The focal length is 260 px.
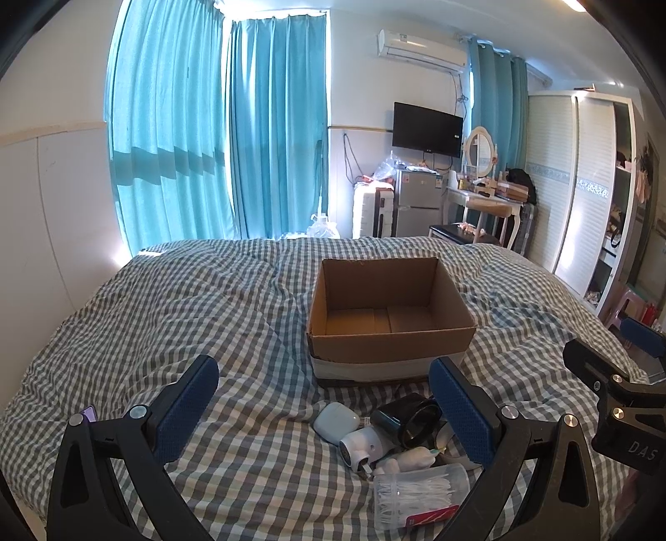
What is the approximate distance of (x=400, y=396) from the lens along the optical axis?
13.13 inches

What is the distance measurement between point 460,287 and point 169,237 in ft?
4.305

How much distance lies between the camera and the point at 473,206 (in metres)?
1.345

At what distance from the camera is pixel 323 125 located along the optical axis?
6.650ft

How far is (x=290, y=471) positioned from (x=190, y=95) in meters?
1.857

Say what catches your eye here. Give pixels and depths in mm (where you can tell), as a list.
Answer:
- earbud case [335, 420]: 277 mm
- tipped clear cotton-swab jar [418, 495]
- open cardboard box [391, 310]: 483 mm

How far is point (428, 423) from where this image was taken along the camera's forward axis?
0.241 m

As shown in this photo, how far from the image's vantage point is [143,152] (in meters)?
0.861

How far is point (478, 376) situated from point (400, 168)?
197.1 cm

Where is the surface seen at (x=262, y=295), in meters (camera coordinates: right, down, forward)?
(-0.126, 0.021, 0.522)

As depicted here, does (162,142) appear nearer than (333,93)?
Yes

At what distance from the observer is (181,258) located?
0.549 metres

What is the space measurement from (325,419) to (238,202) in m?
2.339

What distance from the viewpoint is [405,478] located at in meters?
0.188

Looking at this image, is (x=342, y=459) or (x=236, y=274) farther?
(x=236, y=274)

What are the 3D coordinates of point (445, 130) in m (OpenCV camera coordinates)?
(1.160, -1.475, 1.898)

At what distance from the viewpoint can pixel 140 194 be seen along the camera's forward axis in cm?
92.1

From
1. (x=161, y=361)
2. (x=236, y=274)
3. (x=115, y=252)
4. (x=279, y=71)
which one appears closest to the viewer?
(x=161, y=361)
